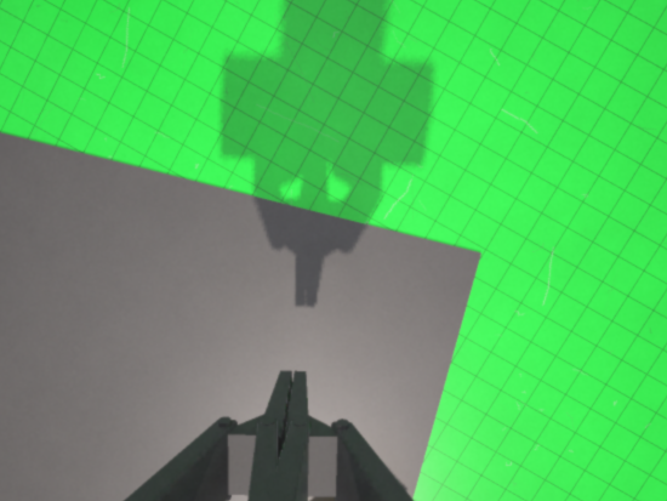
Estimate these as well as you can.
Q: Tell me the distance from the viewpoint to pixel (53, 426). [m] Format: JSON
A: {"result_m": 0.224}
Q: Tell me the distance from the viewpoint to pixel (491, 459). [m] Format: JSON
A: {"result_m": 0.230}
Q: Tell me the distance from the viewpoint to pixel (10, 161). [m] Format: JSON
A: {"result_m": 0.221}
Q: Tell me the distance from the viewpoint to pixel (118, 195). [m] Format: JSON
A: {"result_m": 0.222}
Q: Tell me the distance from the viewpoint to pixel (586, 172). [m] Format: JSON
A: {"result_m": 0.227}
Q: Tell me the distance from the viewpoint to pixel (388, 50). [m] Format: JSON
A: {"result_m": 0.224}
